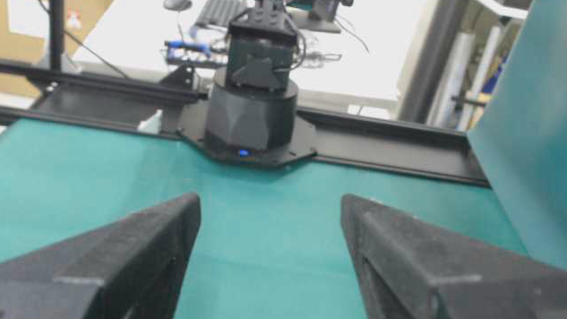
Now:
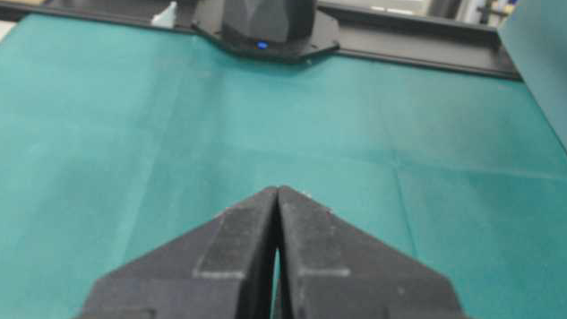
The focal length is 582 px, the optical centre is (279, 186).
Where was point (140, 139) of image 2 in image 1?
hidden
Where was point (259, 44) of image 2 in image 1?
[240, 151]
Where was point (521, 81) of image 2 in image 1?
[490, 189]
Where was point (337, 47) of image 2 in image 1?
[314, 153]
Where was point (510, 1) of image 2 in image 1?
[483, 90]
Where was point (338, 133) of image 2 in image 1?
[314, 243]
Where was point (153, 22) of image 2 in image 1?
[139, 129]
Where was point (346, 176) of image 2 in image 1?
[321, 289]
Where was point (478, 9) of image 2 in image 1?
[453, 98]
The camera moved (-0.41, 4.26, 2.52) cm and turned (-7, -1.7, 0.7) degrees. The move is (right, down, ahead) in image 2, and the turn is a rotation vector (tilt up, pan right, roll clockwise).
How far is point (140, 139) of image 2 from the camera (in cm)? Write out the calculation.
Match in image 1: hidden, so can't triangulate
Estimated depth: about 58.8 cm
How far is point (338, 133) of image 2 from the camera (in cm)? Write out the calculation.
Match in image 1: (314, 243)
Lens distortion: small
With the camera's turn undone = (314, 243) rotated by (7, 1.7, -0.7) degrees = (331, 171)
Parallax in y = 171 - 133 = 38 px
Pixels from centre = 171 - 186 = -15 px
Depth = (focal length * move down - pixels from centre * move ahead) / parallax = (582 * 4.26 - (-15) * 2.52) / 38 = (2479.32 - (-37.8)) / 38 = 2517.12 / 38 = 66.2 cm
